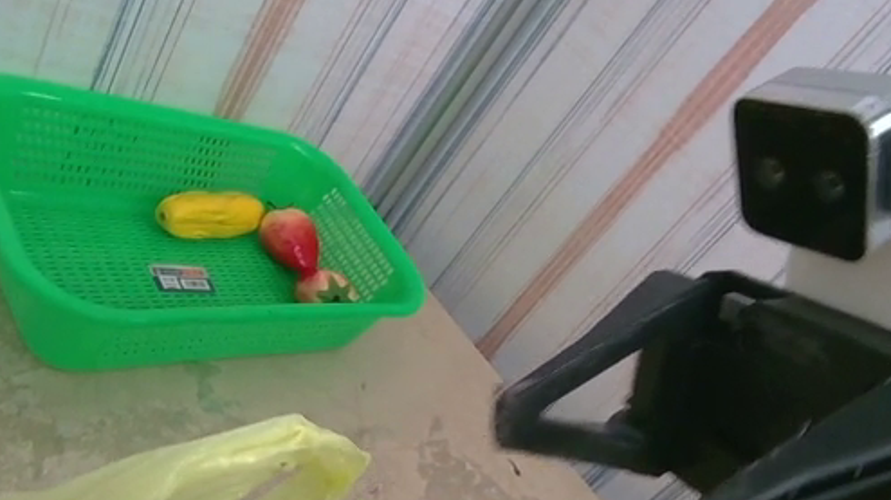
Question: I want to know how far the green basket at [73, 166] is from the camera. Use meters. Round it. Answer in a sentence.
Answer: The camera sees the green basket at [73, 166] at a depth of 0.61 meters.

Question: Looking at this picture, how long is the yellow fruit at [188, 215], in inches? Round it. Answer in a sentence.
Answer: End to end, the yellow fruit at [188, 215] spans about 4 inches.

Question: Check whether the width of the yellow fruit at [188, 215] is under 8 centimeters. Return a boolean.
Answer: true

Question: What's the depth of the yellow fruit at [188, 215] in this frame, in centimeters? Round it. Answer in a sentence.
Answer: Relative to the camera, the yellow fruit at [188, 215] sits at a depth of 66 centimeters.

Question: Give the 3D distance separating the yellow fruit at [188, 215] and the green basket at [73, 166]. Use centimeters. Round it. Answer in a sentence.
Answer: The distance of the yellow fruit at [188, 215] from the green basket at [73, 166] is about 10 centimeters.

